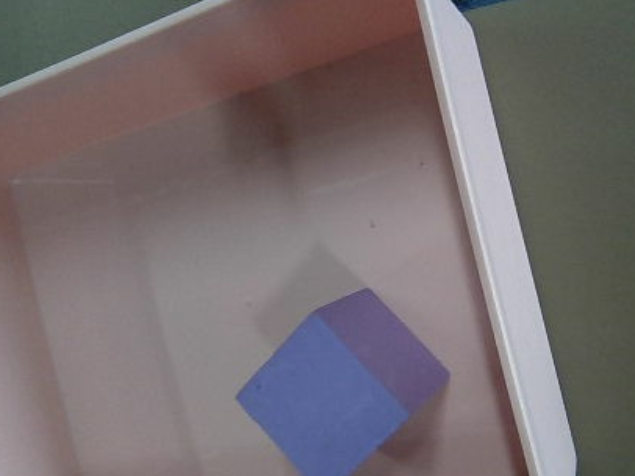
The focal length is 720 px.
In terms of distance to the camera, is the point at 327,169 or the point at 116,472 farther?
the point at 116,472

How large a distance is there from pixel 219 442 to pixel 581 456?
19.9 cm

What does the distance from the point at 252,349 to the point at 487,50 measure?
0.656ft

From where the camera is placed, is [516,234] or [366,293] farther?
[366,293]

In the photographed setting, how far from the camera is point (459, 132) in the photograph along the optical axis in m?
0.239

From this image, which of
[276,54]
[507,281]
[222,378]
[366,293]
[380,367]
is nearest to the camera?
[507,281]

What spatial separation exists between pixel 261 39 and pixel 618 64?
0.156 m

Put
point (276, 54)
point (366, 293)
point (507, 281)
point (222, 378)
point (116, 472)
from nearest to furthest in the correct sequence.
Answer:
1. point (507, 281)
2. point (276, 54)
3. point (366, 293)
4. point (222, 378)
5. point (116, 472)

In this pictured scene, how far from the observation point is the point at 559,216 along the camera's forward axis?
32.2cm

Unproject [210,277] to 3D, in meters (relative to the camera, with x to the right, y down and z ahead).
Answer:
(-0.059, 0.022, 0.409)

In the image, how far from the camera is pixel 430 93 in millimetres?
341

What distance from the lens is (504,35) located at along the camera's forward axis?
325 mm

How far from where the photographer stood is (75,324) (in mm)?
456

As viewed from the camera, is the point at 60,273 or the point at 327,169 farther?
the point at 60,273

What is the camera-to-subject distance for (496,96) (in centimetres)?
33.0

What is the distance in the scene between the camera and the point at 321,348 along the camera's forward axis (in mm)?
312

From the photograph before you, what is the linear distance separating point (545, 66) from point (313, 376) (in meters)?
0.172

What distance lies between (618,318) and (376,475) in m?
0.149

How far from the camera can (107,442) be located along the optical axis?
455 mm

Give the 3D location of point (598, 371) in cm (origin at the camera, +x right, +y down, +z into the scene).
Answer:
(12.8, 6.1, 32.1)

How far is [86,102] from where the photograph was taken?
1.170 ft

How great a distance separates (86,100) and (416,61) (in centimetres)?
15.8

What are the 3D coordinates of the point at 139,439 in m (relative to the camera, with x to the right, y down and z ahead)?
(-0.105, 0.120, 0.443)
